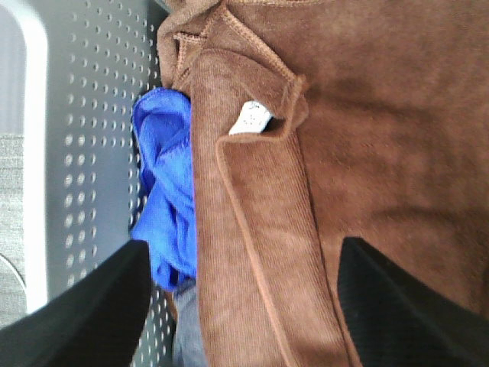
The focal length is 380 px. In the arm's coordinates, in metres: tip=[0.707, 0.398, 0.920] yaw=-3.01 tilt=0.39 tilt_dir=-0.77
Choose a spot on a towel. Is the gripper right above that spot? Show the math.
Towel: at (306, 153)
Going straight down, the gripper lands at: (281, 212)
Gap right in the picture ≈ 0.012 m
Gap up in the picture ≈ 0.035 m
Picture right, in the arm's axes = (cos(yaw), sin(yaw)) = (cos(-3.01), sin(-3.01)) = (-0.991, -0.131)
Picture up, in the arm's axes = (-sin(yaw), cos(yaw)) = (0.131, -0.991)
Move = gap right * picture right + gap up * picture up = 0.012 * (-0.991, -0.131) + 0.035 * (0.131, -0.991) = (-0.007, -0.036) m
Target = tip + move = (0.707, 0.398) + (-0.007, -0.036) = (0.700, 0.362) m
Length of the move = sqrt((-0.007)^2 + (-0.036)^2) = 0.037 m
Lined up (within 0.02 m)? 0.037 >= 0.02, so no
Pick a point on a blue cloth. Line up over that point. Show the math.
Blue cloth: at (164, 199)
Going straight down, the gripper lands at: (281, 212)
Gap right in the picture ≈ -0.080 m
Gap up in the picture ≈ 0.002 m
Picture right, in the arm's axes = (cos(yaw), sin(yaw)) = (cos(-3.01), sin(-3.01)) = (-0.991, -0.131)
Picture up, in the arm's axes = (-sin(yaw), cos(yaw)) = (0.131, -0.991)
Move = gap right * picture right + gap up * picture up = -0.080 * (-0.991, -0.131) + 0.002 * (0.131, -0.991) = (0.080, 0.008) m
Target = tip + move = (0.707, 0.398) + (0.080, 0.008) = (0.787, 0.406) m
Length of the move = sqrt(0.080^2 + 0.008^2) = 0.080 m
Lined up before moving (within 0.02 m)? 0.080 >= 0.02, so no
